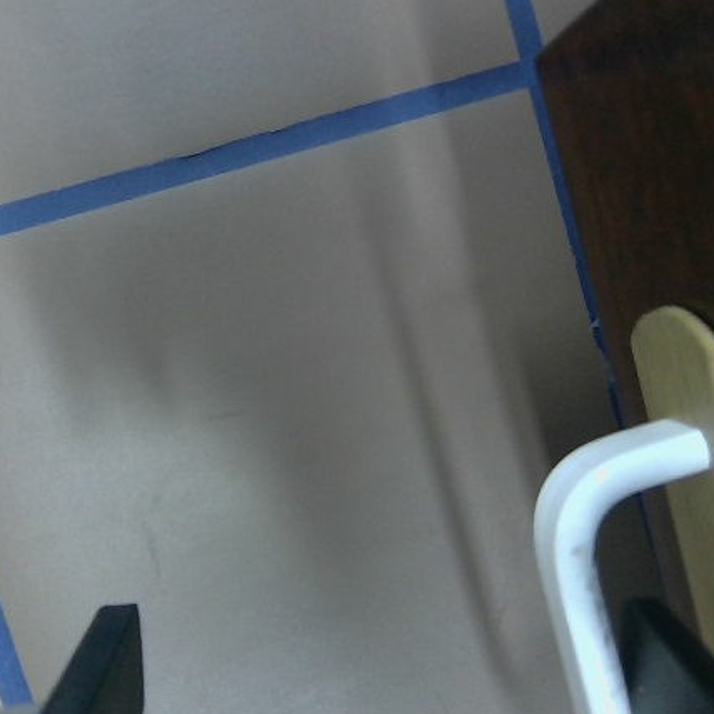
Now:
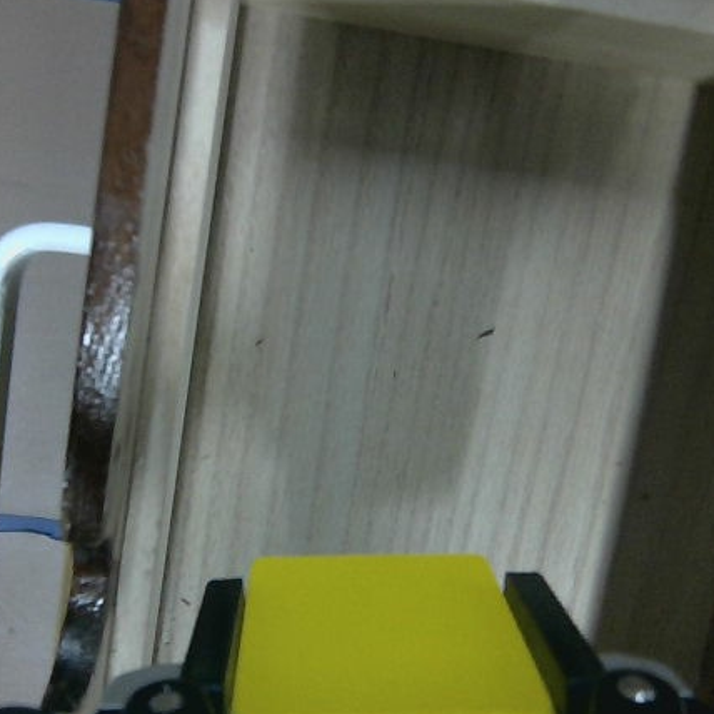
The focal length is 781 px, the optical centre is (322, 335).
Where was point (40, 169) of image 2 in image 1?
[253, 392]
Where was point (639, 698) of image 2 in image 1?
on the gripper
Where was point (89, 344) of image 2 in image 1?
moved
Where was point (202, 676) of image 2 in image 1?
on the gripper
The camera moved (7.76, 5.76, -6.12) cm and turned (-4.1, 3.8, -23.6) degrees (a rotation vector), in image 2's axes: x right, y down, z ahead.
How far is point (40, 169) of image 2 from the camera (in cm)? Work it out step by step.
Same point in image 1: (253, 392)
Lens distortion: small
Corrected for the turn = (253, 392) rotated by (4.1, -3.8, 23.6) degrees = (196, 295)
Disparity in x = 196 - 40 = 156 px
Pixels from centre = 196 - 322 = -126 px
Depth = (focal length * move right - pixels from centre * move ahead) / disparity = (781 * 7.76 - (-126) * (-6.12)) / 156 = (6060.56 - 771.12) / 156 = 5289.44 / 156 = 33.9 cm
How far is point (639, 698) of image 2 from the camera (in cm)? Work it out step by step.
Same point in image 1: it moves with the camera, so can't triangulate
Estimated depth: about 11.0 cm
